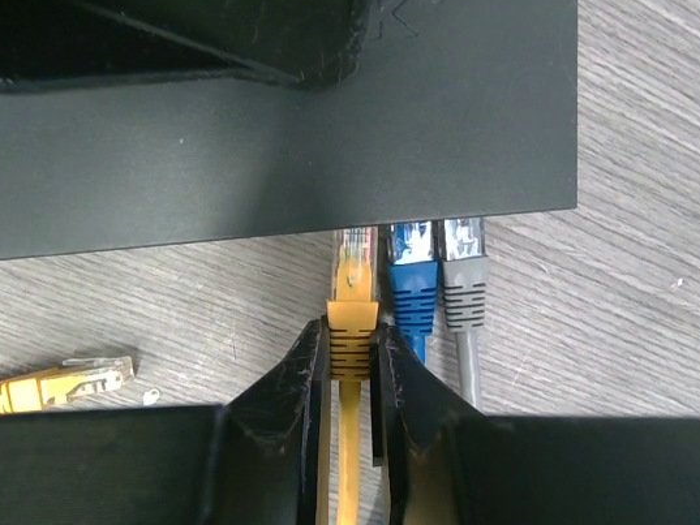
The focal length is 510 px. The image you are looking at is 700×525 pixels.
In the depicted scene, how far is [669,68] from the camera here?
0.153 m

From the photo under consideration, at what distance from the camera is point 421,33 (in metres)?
0.120

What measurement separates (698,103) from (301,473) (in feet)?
0.542

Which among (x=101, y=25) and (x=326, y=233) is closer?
(x=101, y=25)

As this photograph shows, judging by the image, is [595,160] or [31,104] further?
[595,160]

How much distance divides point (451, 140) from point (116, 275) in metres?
0.101

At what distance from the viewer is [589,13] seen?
14.8 cm

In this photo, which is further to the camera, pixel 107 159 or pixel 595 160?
pixel 595 160

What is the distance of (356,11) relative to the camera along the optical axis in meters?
0.093

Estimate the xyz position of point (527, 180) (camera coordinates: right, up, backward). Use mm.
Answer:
(45, 21, -128)

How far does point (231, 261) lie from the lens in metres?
0.151

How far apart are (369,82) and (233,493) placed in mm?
100

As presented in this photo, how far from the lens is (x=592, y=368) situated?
168 mm

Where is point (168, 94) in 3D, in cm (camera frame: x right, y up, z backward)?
(-4.1, 3.8, -11.7)

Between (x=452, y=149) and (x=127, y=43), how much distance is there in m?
0.076

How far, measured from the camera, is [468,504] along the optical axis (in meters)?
0.032

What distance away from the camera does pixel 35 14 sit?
6.6cm
